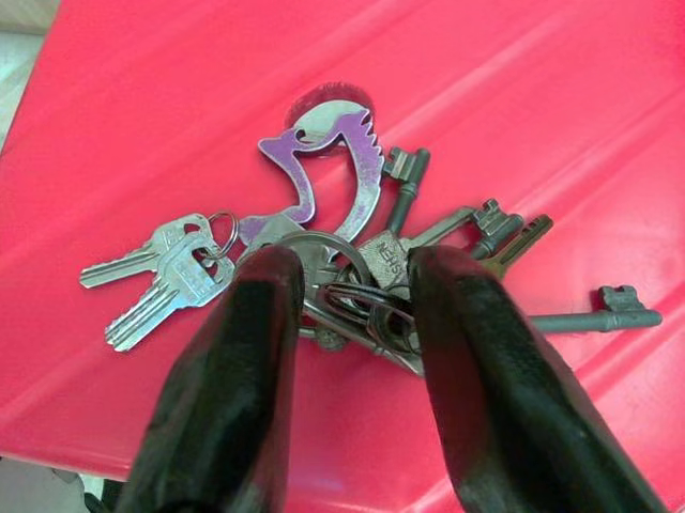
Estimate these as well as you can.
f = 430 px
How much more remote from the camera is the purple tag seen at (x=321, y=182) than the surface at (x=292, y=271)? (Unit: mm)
55 millimetres
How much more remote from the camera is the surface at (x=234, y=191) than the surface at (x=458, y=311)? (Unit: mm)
83 millimetres
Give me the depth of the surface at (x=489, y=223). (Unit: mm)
134 millimetres
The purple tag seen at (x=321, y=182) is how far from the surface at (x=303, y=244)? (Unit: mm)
26 millimetres
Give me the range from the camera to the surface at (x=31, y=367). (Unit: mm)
144 millimetres
